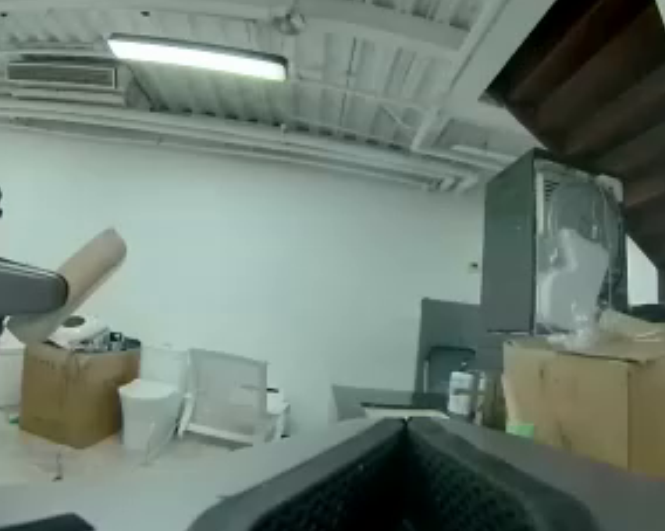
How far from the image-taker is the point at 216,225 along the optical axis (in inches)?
124.38

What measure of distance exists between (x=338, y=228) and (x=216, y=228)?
3.561 ft

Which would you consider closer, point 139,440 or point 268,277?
point 139,440

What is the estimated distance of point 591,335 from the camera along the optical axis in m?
0.76

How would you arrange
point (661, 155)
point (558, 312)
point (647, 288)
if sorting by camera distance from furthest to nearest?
1. point (647, 288)
2. point (661, 155)
3. point (558, 312)

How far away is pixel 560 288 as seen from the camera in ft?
4.02

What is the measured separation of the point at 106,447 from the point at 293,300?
5.953ft

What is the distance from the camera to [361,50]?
215.2 centimetres

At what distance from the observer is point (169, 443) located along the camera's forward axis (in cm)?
238.6

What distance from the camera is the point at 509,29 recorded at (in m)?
1.40

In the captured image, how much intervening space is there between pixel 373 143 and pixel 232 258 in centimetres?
167.2

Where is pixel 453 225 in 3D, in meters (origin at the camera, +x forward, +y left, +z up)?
(3.243, -1.153, 0.384)

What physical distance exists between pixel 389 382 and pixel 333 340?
617 millimetres

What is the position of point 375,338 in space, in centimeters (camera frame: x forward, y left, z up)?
(306.3, -36.9, -64.0)

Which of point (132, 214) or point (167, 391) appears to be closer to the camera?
point (167, 391)

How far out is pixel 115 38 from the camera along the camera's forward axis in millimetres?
1845

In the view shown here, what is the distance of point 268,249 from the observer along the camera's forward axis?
10.325ft

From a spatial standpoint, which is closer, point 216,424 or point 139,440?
point 216,424

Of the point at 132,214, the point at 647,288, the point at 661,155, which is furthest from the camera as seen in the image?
the point at 132,214

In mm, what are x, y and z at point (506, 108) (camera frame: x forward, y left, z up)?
(1975, -1102, 1029)

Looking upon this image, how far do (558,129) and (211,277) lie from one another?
293.7 centimetres

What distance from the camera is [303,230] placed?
125.28 inches

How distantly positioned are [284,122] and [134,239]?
173.0 cm
